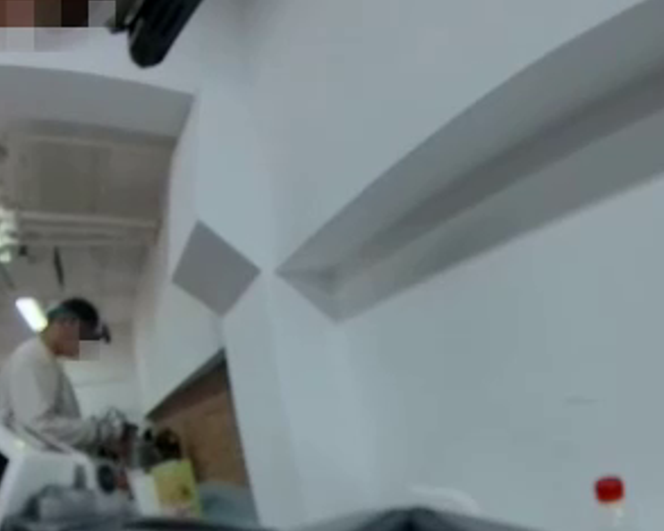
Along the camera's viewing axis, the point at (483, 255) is 22.4 inches out.
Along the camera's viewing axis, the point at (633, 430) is 12.5 inches out.
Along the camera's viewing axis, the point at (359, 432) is 32.1 inches out.
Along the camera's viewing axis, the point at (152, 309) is 125.4 inches out.
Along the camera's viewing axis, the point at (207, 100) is 39.5 inches out.
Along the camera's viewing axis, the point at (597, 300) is 15.7 inches out.
